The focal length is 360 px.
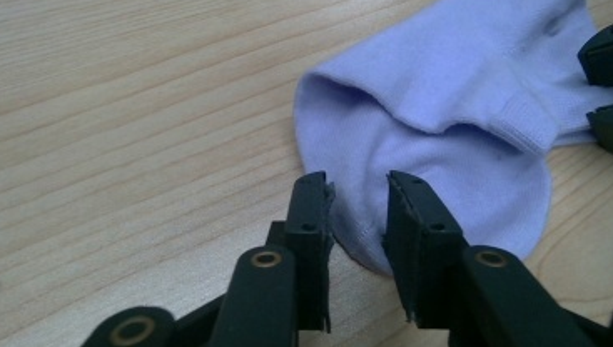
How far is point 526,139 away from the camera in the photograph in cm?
9.5

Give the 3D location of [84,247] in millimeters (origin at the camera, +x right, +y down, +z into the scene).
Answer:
(-67, 22, 111)

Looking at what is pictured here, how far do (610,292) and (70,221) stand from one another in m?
0.167

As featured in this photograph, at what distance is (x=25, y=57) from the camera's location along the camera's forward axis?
14.1cm

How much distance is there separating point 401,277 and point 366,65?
2.24 inches

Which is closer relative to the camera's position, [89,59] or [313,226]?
[313,226]

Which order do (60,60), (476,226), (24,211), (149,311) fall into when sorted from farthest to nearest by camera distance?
(60,60)
(24,211)
(476,226)
(149,311)

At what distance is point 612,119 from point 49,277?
7.13 inches

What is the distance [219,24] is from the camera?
0.490 feet

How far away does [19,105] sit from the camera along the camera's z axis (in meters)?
0.132

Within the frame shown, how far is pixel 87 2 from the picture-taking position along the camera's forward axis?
0.154m

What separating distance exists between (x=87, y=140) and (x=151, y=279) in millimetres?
55

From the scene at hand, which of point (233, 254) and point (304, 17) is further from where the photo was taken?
point (304, 17)

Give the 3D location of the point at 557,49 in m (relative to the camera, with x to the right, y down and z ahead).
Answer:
(0.099, -0.049, 0.140)

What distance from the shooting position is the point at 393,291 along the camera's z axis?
0.105 metres

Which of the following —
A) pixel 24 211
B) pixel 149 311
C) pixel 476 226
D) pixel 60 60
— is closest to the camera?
pixel 149 311

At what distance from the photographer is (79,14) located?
0.495 feet

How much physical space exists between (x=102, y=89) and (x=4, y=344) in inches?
3.35

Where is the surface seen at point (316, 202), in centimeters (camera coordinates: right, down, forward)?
(0.2, 0.7, 8.1)

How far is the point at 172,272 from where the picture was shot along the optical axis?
0.108 m

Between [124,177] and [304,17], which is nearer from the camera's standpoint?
[124,177]

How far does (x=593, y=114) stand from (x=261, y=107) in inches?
4.59

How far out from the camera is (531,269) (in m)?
0.103
